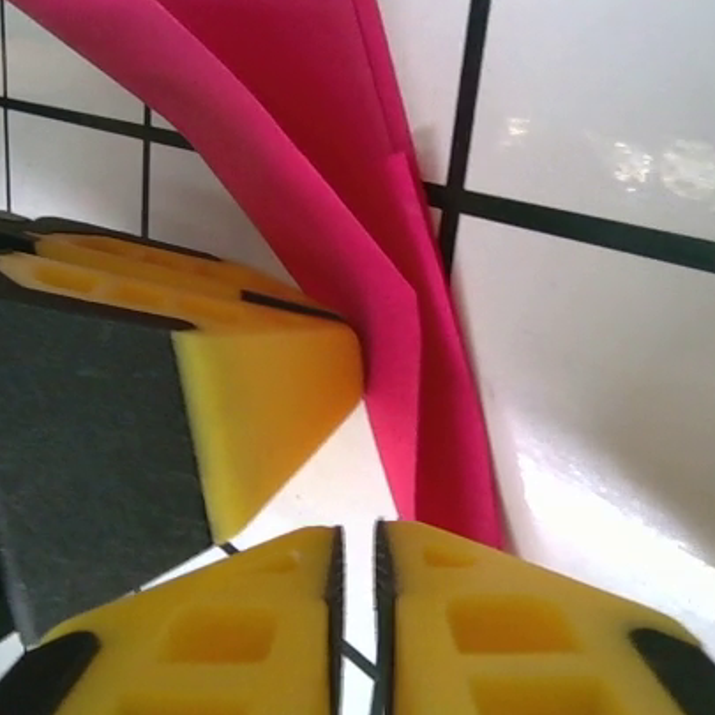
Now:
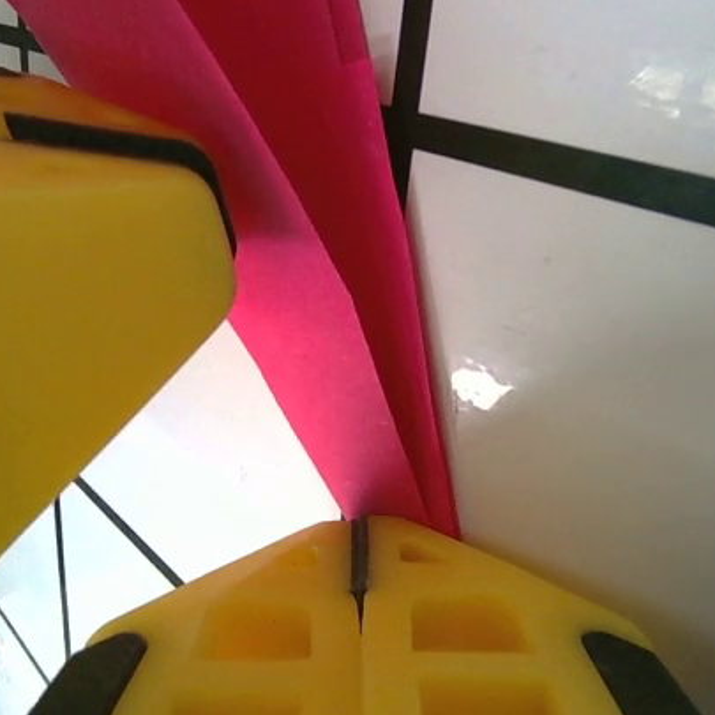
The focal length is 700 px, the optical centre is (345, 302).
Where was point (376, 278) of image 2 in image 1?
[430, 303]
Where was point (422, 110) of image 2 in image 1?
[466, 187]
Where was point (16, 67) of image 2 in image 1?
[135, 152]
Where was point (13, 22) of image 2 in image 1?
[139, 120]
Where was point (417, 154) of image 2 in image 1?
[462, 216]
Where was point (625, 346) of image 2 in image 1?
[604, 343]
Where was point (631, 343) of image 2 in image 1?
[607, 340]
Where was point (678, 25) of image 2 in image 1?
[629, 133]
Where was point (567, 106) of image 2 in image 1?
[561, 183]
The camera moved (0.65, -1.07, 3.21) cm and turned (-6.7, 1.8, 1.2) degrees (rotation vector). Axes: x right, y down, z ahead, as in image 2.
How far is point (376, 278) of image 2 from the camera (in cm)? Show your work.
Same point in image 1: (430, 303)
Lens distortion: small
With the camera's turn undone = (430, 303) rotated by (6.7, -1.8, -1.2) degrees = (407, 219)
Shift in y = 219 − 278 = -59 px
Pixels from centre = 219 − 302 = -83 px
Depth = (focal length × move down − pixels from centre × move ahead) / shift = (700 × (-1.07) − (-83) × 3.21) / (-59) = (-749 − (-266.43)) / (-59) = -482.57 / (-59) = 8.2 cm
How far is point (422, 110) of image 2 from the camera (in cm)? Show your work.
Same point in image 1: (466, 187)
Lens distortion: small
With the camera's turn undone = (466, 187) rotated by (6.7, -1.8, -1.2) degrees = (443, 99)
Shift in x = 443 − 422 = 21 px
Pixels from centre = 443 − 345 = 98 px
Depth = (focal length × move right − pixels from centre × move ahead) / shift = (700 × 0.65 − 98 × 3.21) / 21 = (455 − 314.58) / 21 = 140.42 / 21 = 6.7 cm
